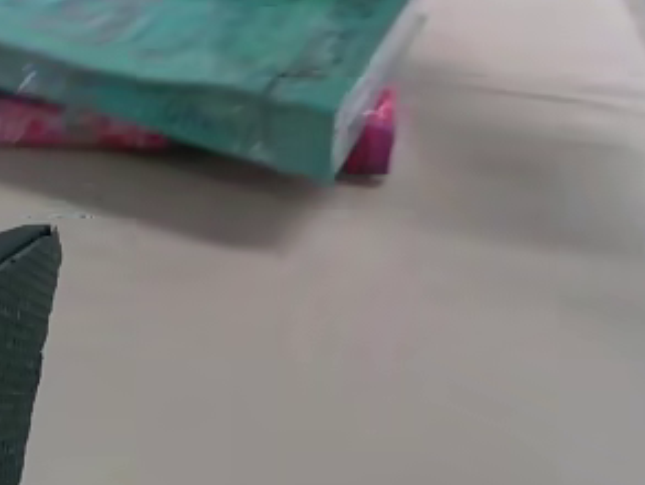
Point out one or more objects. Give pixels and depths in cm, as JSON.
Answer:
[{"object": "pink book", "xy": [12, 115], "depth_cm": 34.9}]

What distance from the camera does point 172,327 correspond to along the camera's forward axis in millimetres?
282

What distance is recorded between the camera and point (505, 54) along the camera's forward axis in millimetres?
465

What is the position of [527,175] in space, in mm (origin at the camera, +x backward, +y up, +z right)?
(-373, 29, 87)

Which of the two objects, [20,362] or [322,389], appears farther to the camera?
[322,389]

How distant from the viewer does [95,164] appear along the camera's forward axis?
353 millimetres

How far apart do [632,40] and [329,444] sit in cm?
34.7

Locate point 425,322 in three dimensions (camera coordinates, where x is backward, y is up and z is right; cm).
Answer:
(-29.4, -2.6, 3.4)

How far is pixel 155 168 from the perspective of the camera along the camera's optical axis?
13.99 inches

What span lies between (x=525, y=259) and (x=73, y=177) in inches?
7.06

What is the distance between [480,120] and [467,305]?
134 millimetres

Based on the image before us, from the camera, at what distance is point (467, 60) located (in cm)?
45.4

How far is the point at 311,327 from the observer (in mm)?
288

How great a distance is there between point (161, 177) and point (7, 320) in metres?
0.27

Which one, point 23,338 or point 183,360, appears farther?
point 183,360

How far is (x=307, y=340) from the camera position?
0.28m

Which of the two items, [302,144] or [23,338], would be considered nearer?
[23,338]

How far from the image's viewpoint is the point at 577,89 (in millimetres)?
441
